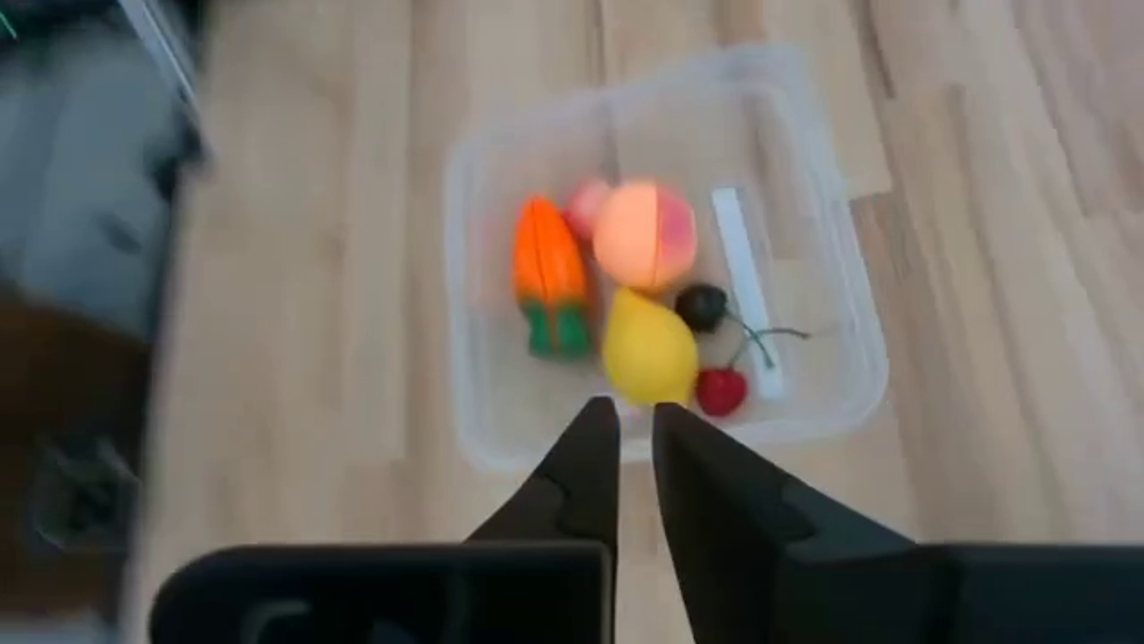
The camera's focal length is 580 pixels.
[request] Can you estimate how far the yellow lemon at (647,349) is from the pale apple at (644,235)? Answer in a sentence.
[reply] Measured in 3D, the distance from the pale apple to the yellow lemon is 0.053 m.
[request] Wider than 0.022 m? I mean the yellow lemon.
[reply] Yes
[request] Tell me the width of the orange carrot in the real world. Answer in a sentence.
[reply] A grasp on the orange carrot requires a jaw opening of about 0.038 m.
